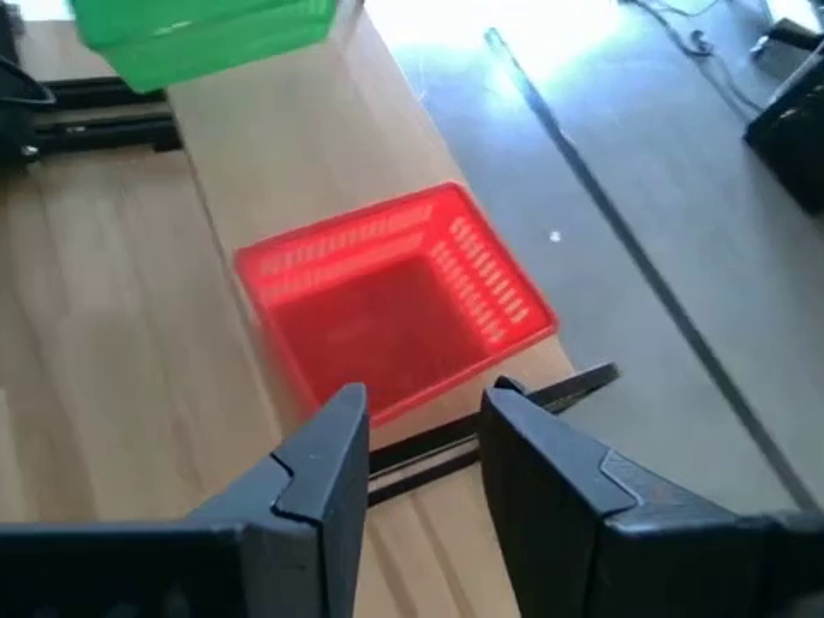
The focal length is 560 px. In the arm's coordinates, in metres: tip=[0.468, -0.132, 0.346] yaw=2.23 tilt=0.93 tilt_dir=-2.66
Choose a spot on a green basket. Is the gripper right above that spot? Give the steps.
Green basket: pixel (167, 42)
Spot straight below the gripper: (276, 581)
Gap right in the image ≈ -0.103 m
Gap up in the image ≈ 0.236 m
Image right, in the arm's axes = (cos(yaw), sin(yaw)) = (cos(2.23), sin(2.23)) = (-0.612, 0.790)
Image up, in the arm's axes = (-sin(yaw), cos(yaw)) = (-0.790, -0.612)
Move = gap right × image right + gap up × image up = -0.103 × (-0.612, 0.790) + 0.236 × (-0.790, -0.612) = (-0.123, -0.226) m
Target = tip + move = (0.468, -0.132) + (-0.123, -0.226) = (0.345, -0.358) m
Distance to move = √((-0.123)² + (-0.226)²) = 0.257 m
Lined up (within 0.02 m)? 0.257 ≥ 0.02, so no
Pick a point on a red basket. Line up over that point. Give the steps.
Red basket: pixel (395, 299)
Spot straight below the gripper: (276, 581)
Gap right in the image ≈ 0.048 m
Gap up in the image ≈ 0.152 m
Image right, in the arm's axes = (cos(yaw), sin(yaw)) = (cos(2.23), sin(2.23)) = (-0.612, 0.790)
Image up, in the arm's axes = (-sin(yaw), cos(yaw)) = (-0.790, -0.612)
Move = gap right × image right + gap up × image up = 0.048 × (-0.612, 0.790) + 0.152 × (-0.790, -0.612) = (-0.149, -0.055) m
Target = tip + move = (0.468, -0.132) + (-0.149, -0.055) = (0.319, -0.187) m
Distance to move = √((-0.149)² + (-0.055)²) = 0.159 m
Lined up before moving (within 0.02 m)? 0.159 ≥ 0.02, so no
